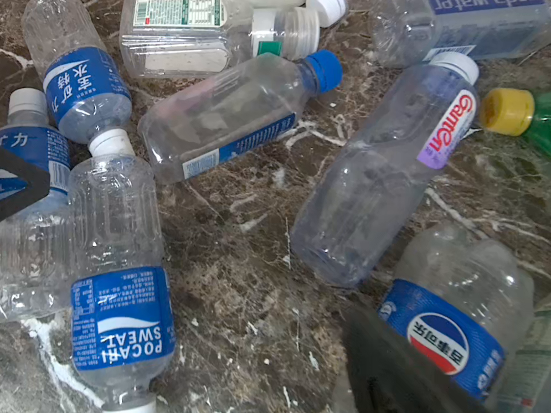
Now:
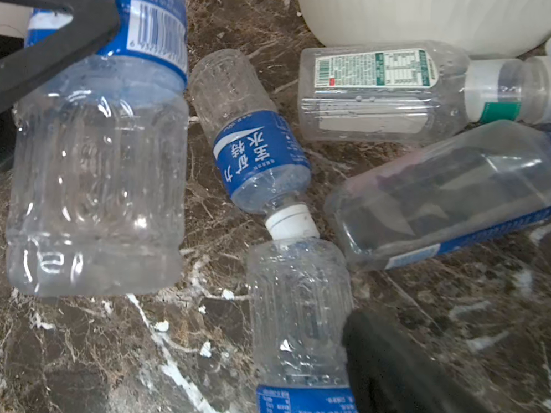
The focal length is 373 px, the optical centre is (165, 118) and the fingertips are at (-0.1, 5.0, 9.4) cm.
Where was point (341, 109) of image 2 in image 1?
[154, 45]
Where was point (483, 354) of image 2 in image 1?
[250, 232]
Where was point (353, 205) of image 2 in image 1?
[158, 124]
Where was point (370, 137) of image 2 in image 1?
[183, 74]
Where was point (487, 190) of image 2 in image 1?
[253, 106]
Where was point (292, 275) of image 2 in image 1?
[102, 184]
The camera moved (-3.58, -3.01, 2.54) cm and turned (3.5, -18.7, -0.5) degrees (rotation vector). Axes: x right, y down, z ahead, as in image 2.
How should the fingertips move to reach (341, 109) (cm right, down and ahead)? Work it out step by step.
In image 1: (154, 45)
Lens distortion: small
Without the rotation = (154, 45) rotated by (-3.5, 18.7, 0.5) degrees = (279, 66)
Disparity in x = 279 - 341 = -62 px
Pixels from centre = 279 - 165 = 114 px
Depth = (focal length × move right - pixels from centre × move ahead) / disparity = (373 × (-3.58) - 114 × 2.54) / (-62) = (-1335.34 - 289.56) / (-62) = -1624.9 / (-62) = 26.2 cm
Right of the camera = (x - centre x) × depth / focal length = (341 - 165) × 26.2 / 373 = 12.4 cm
Down from the camera = (y - centre y) × depth / focal length = (109 - 118) × 26.2 / 373 = -0.6 cm
From the fingertips = (right, down, depth) - fingertips = (12.4, -0.6, 26.2) - (-0.1, 5.0, 9.4) = (12.5, -5.6, 16.8) cm
Between the fingers? no
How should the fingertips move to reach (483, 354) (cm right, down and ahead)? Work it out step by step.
In image 1: (250, 232)
Lens distortion: small
Without the rotation = (250, 232) rotated by (-3.5, 18.7, 0.5) degrees = (397, 278)
Disparity in x = 397 - 483 = -86 px
Pixels from centre = 397 - 165 = 232 px
Depth = (focal length × move right - pixels from centre × move ahead) / disparity = (373 × (-3.58) - 232 × 2.54) / (-86) = (-1335.34 - 589.28) / (-86) = -1924.62 / (-86) = 22.4 cm
Right of the camera ≈ 19.2 cm
Down from the camera ≈ 13.3 cm
From the fingertips = (right, down, depth) - fingertips = (19.2, 13.3, 22.4) - (-0.1, 5.0, 9.4) = (19.3, 8.3, 13.0) cm
Between the fingers? no
